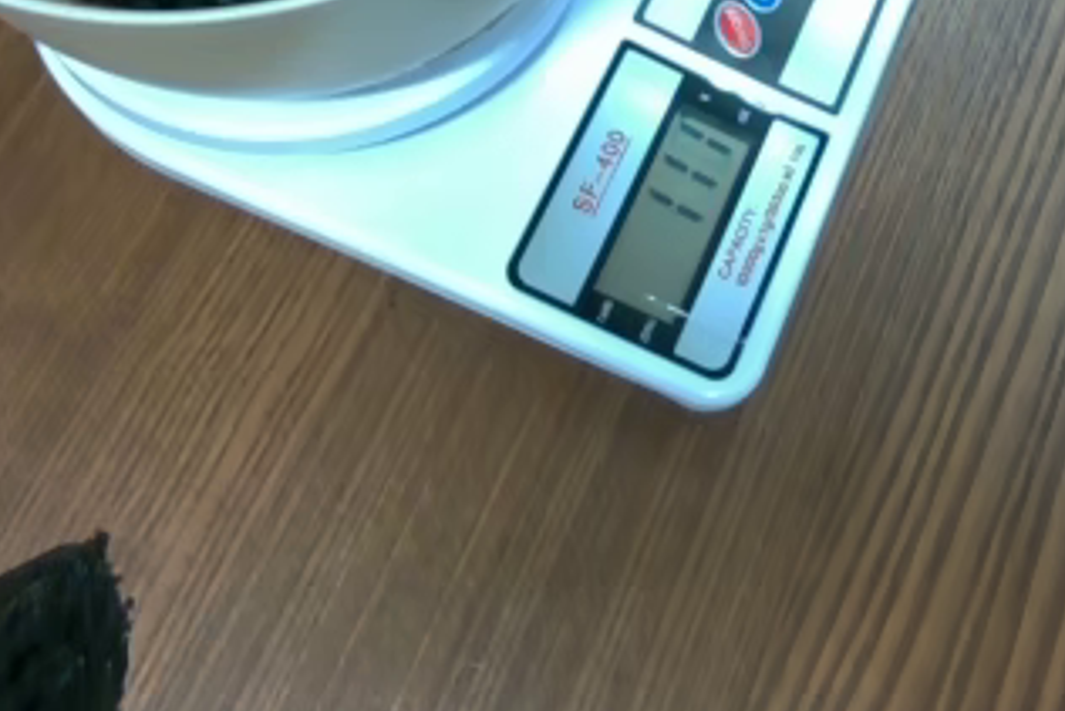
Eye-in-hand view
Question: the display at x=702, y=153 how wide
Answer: 0.020 meters

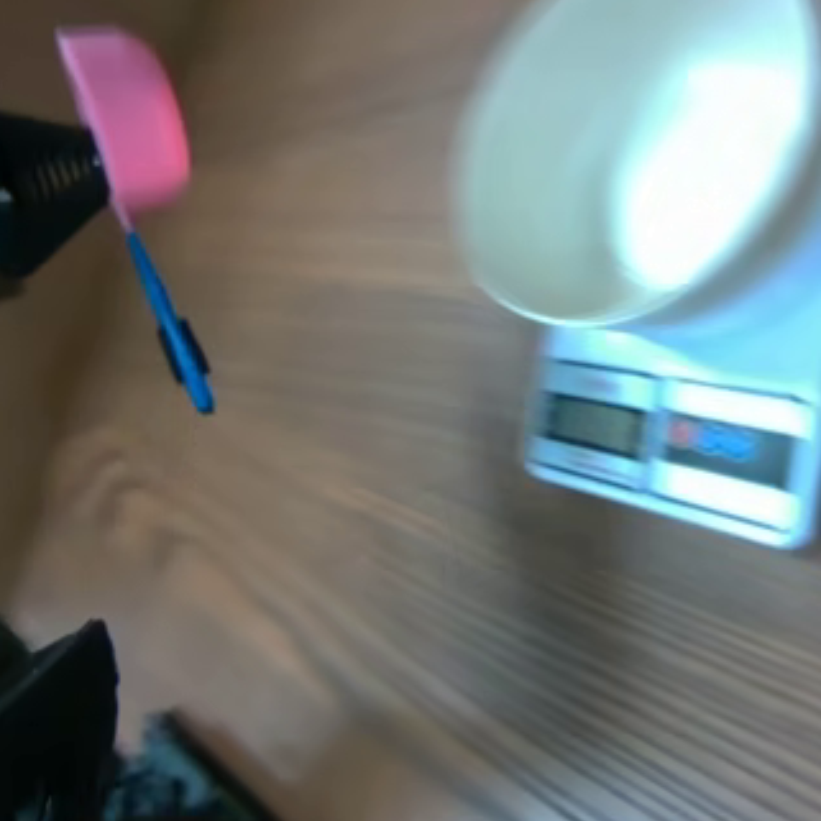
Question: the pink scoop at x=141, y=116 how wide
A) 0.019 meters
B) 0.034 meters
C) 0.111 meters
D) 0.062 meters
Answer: B) 0.034 meters

